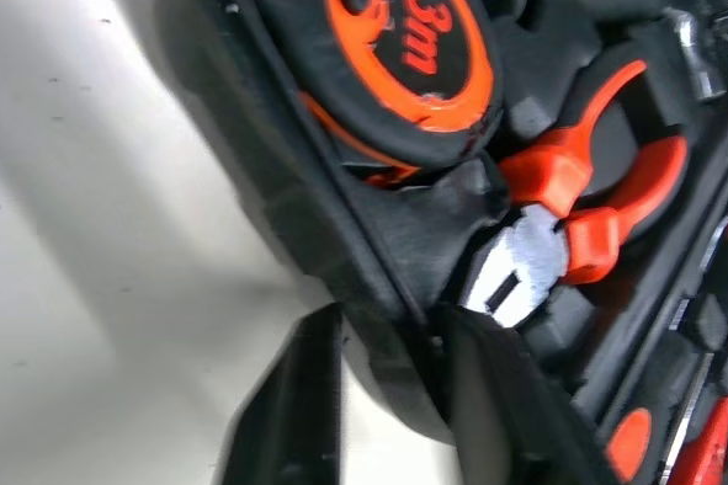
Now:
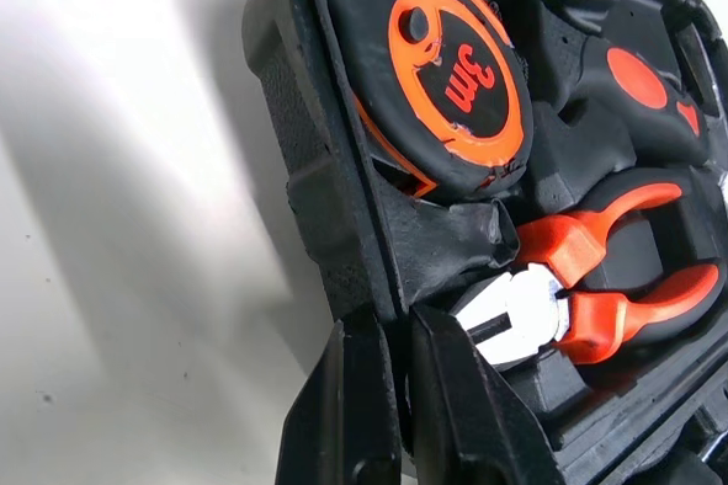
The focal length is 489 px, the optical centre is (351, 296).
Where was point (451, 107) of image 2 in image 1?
moved
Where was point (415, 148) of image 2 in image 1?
moved
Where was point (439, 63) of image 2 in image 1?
moved
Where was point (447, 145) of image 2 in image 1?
moved
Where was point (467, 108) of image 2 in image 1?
moved
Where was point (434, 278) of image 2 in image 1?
moved
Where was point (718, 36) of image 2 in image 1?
out of view
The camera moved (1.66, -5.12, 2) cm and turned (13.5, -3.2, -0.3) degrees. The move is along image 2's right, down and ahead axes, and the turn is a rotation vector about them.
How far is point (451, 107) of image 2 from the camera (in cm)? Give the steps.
Match in image 1: it moved, so can't triangulate
Depth ≈ 10.3 cm
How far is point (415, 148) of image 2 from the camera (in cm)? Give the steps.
Match in image 1: it moved, so can't triangulate
Depth ≈ 9.7 cm
